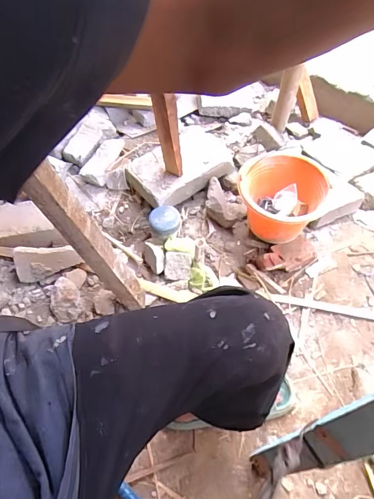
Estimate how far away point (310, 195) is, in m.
0.98
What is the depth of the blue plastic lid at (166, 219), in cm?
107.5
